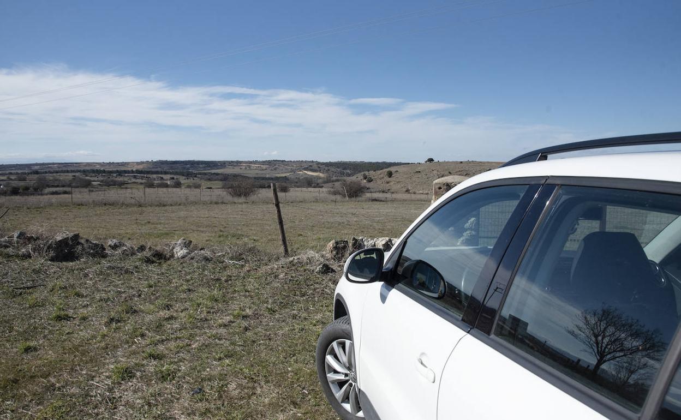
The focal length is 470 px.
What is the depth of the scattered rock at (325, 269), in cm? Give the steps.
Edges: (314, 271), (335, 271)
Real size ~ 34.2 cm
Size in pixels = 335 - 314 = 21 px
Distance from the camera = focal length * real size / size in pixels = 470 * 34.2 / 21 = 765.4 cm
